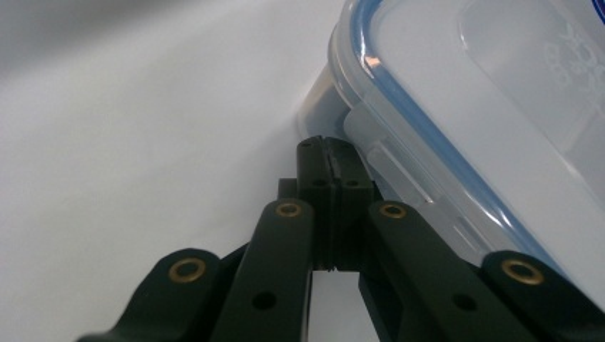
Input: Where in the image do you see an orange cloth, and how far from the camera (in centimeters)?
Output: I don't see any orange cloth in this image.
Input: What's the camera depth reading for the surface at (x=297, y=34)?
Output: approximately 14.1 cm
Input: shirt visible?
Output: no
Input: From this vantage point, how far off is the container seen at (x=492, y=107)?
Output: approximately 16.7 cm
